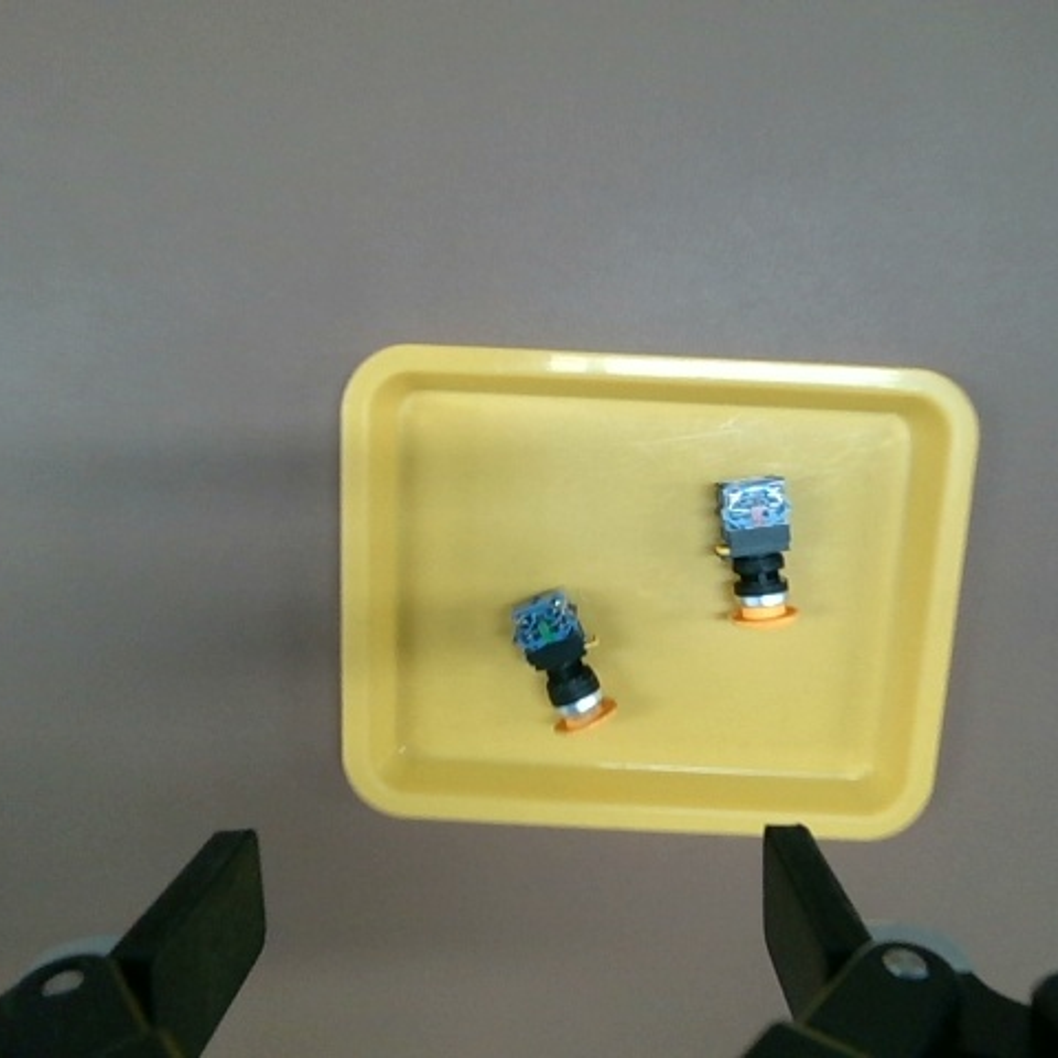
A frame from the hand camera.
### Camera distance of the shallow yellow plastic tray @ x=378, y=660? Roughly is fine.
Approx. 48 cm

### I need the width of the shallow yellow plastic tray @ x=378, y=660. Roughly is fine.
Approx. 33 cm

